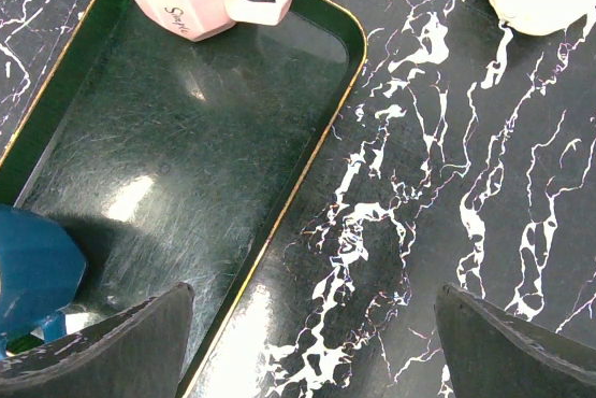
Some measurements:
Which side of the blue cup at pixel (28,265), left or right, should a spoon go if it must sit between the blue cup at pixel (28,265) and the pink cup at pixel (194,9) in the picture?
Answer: right
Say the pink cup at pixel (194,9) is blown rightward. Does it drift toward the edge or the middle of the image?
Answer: the middle
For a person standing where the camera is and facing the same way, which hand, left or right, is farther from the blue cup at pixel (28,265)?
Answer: right
